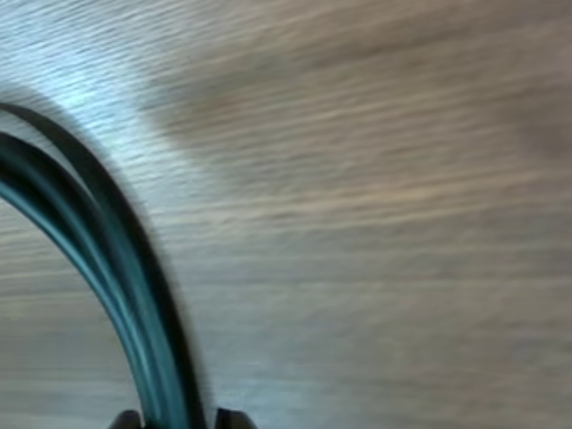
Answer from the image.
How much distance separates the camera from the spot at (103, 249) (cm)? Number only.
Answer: 9
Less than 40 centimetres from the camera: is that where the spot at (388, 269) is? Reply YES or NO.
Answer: YES
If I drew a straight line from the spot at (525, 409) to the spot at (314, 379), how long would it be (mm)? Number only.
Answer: 67
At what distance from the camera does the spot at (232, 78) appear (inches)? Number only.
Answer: 7
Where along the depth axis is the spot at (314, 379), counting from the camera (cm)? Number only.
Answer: 21
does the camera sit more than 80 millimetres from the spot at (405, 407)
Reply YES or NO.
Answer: YES
